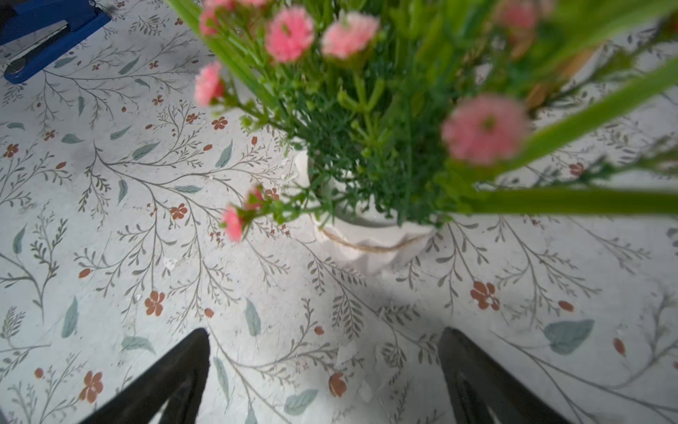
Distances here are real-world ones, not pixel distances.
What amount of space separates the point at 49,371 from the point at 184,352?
0.203 m

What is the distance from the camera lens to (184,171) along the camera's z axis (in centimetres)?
23.5

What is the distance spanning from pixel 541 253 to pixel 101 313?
0.343 meters

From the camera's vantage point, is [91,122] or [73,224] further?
[91,122]

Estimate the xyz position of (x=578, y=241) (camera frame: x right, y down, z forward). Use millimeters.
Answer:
(181, 22, 173)

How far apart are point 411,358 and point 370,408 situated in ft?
0.126

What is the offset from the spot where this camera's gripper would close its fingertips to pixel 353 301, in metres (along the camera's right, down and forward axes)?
(0.017, 0.012, 0.079)

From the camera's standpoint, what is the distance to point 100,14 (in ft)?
1.130

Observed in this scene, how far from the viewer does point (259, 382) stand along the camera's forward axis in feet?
0.531

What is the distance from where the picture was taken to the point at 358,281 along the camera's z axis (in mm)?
179

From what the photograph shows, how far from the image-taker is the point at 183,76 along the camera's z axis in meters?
0.288

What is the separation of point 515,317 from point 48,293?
0.369 m

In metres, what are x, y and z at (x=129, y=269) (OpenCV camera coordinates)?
(-0.171, 0.048, 0.203)

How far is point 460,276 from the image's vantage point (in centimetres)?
17.3

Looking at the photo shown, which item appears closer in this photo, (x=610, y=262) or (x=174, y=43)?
(x=610, y=262)

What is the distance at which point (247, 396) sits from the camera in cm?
16.0

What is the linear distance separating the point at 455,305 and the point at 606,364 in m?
0.088

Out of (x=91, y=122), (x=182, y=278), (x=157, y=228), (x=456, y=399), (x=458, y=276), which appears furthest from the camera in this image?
(x=91, y=122)

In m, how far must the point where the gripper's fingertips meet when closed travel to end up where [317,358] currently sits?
0.083

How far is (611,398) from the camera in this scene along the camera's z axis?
0.140 metres

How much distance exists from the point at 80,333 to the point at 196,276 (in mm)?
97

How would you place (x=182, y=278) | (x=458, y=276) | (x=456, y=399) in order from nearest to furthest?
(x=456, y=399) → (x=458, y=276) → (x=182, y=278)

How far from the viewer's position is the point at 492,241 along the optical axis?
0.179 metres

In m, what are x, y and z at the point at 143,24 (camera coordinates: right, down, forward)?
(-0.267, -0.247, 0.339)

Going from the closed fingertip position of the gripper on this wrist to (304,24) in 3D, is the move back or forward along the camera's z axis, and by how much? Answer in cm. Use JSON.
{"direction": "back", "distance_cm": 4.3}

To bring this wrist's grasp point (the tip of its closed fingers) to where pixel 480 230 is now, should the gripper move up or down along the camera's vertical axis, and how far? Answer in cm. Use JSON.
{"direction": "up", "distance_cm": 3.6}

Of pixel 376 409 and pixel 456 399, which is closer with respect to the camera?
pixel 456 399
